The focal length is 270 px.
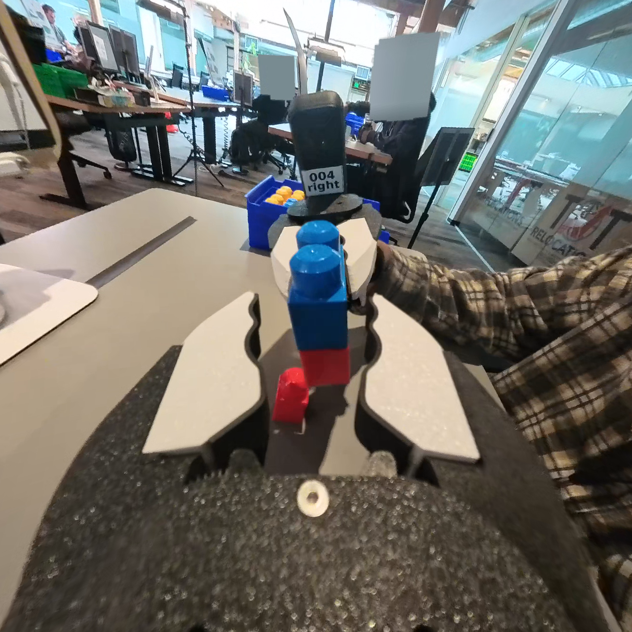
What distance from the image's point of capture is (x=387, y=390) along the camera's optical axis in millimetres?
76

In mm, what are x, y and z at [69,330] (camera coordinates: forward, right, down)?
(308, -286, 17)

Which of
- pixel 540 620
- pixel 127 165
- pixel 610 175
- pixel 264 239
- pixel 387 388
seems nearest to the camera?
pixel 540 620

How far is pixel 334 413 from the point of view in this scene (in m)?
0.297

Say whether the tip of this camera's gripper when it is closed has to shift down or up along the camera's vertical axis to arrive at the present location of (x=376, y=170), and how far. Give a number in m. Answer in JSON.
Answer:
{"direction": "up", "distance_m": 0.927}

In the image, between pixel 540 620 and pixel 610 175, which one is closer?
pixel 540 620

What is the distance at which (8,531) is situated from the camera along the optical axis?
0.580 feet

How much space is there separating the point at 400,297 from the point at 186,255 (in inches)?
15.05

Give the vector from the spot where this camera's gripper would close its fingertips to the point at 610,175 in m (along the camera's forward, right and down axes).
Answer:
(2.032, 2.419, -1.139)

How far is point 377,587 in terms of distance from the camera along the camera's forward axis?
0.040 meters

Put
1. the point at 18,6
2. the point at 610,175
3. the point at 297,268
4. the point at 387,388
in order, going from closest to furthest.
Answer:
the point at 387,388, the point at 297,268, the point at 610,175, the point at 18,6

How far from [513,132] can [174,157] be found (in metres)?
4.389

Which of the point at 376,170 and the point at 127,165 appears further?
the point at 127,165

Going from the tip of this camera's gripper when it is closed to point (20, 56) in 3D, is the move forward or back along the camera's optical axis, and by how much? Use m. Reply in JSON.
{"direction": "forward", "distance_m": 0.120}

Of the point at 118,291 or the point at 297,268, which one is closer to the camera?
the point at 297,268

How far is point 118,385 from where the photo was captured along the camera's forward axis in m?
0.270

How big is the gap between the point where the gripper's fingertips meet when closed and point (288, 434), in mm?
181

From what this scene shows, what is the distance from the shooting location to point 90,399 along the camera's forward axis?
0.834 ft

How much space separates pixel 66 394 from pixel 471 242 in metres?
4.021

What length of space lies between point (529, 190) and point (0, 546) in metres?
4.053

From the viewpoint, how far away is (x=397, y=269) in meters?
0.350

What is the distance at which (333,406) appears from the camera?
0.303 meters

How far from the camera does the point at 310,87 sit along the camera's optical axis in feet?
13.007

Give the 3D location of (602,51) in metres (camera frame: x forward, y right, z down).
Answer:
(2.428, 2.624, -2.425)

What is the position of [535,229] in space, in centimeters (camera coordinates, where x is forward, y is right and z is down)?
(272.7, 226.0, -88.5)

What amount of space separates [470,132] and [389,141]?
44.4 cm

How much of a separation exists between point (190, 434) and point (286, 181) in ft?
2.263
